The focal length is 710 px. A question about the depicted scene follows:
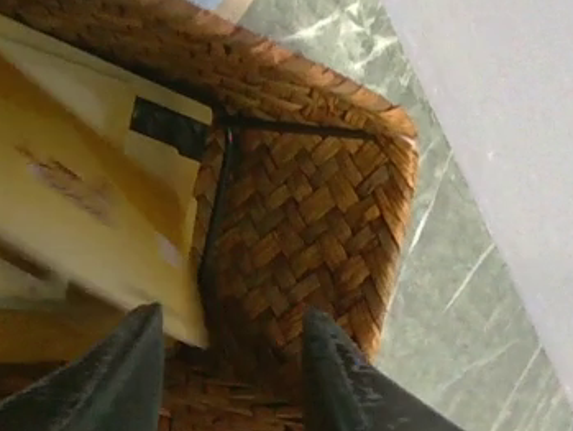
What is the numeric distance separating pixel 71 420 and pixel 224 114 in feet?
0.544

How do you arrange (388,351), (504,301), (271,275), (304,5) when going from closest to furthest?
1. (271,275)
2. (304,5)
3. (388,351)
4. (504,301)

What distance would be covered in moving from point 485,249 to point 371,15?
0.192 metres

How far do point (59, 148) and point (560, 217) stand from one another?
302 mm

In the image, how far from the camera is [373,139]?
0.676 feet

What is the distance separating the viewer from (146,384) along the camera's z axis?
0.466ft

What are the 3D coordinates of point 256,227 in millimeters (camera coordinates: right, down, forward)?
(-10, 4, 239)

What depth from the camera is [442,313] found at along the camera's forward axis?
417 mm

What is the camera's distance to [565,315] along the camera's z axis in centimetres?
50.0

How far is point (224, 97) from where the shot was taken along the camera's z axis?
228 mm

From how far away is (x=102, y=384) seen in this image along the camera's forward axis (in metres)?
0.105

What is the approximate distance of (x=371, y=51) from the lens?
12.53 inches

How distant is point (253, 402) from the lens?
21.3 centimetres

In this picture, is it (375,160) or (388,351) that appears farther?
(388,351)

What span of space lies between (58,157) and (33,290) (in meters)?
0.040

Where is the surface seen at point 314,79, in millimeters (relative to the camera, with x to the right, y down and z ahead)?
(6, -31, 164)

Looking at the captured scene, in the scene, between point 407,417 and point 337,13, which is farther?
point 337,13

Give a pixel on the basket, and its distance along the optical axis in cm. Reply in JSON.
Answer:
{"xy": [307, 217], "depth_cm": 22.5}
